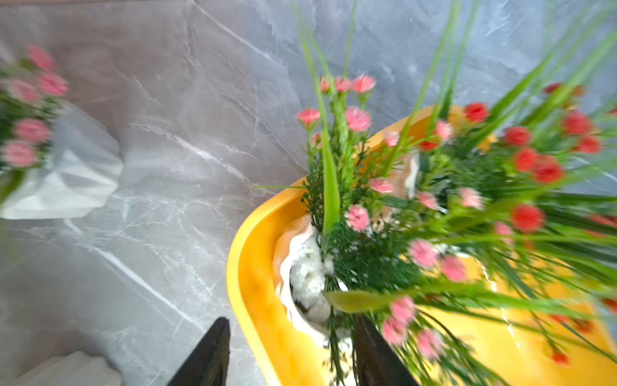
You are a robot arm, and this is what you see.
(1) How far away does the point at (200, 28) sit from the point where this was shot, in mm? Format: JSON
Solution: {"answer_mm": 252}
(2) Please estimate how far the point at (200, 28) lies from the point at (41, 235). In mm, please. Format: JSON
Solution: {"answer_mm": 238}
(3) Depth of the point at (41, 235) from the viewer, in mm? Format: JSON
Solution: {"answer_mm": 205}
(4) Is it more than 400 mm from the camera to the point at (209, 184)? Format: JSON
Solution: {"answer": false}
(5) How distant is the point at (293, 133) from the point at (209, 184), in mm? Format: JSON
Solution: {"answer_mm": 99}
